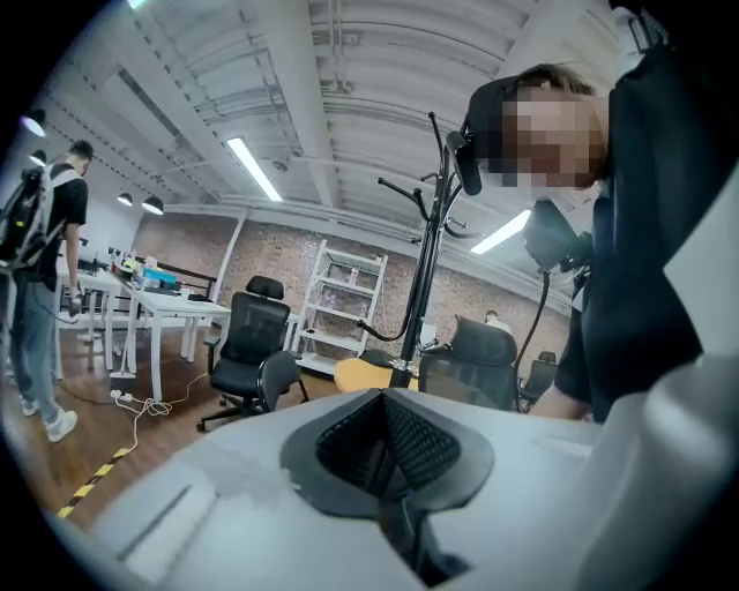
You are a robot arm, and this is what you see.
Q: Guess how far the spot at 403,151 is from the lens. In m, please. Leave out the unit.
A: 1.66
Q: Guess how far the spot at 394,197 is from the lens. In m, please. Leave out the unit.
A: 2.52
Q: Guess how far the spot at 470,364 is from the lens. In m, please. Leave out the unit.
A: 0.58
